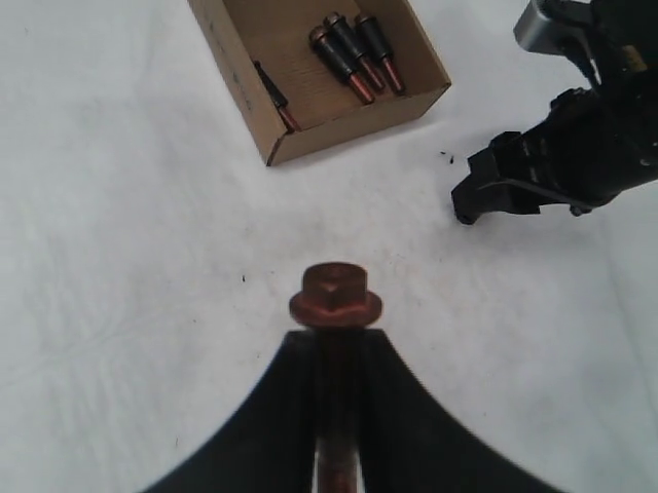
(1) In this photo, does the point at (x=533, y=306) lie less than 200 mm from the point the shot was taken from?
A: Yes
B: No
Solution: B: No
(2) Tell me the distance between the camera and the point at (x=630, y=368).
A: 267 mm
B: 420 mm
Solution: B: 420 mm
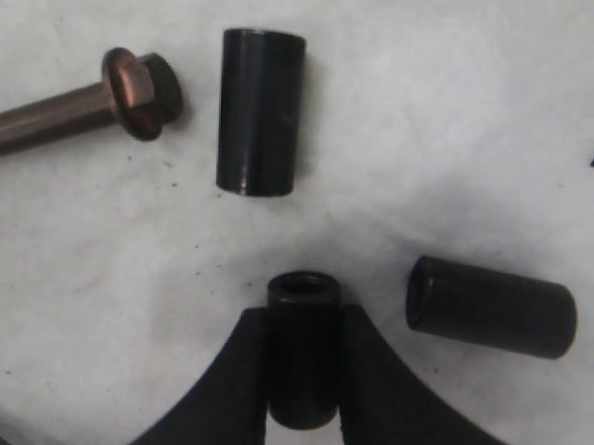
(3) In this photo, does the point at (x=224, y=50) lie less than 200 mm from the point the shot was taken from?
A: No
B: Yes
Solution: B: Yes
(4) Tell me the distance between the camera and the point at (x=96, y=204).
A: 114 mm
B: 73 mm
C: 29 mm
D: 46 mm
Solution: A: 114 mm
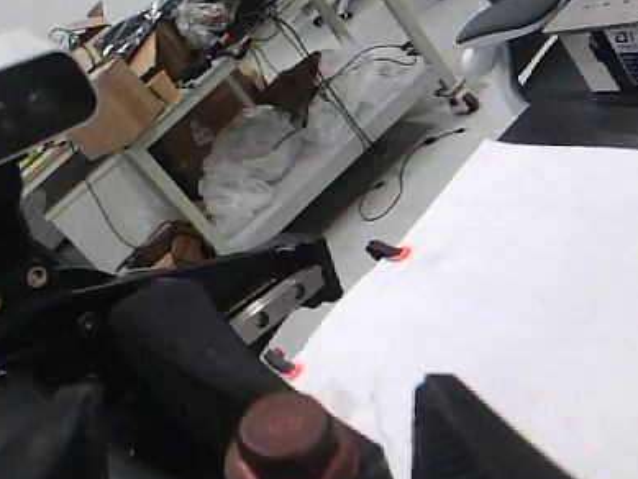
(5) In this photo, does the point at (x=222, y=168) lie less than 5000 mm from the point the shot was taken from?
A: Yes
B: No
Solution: A: Yes
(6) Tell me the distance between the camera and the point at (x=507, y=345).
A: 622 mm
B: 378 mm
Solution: A: 622 mm
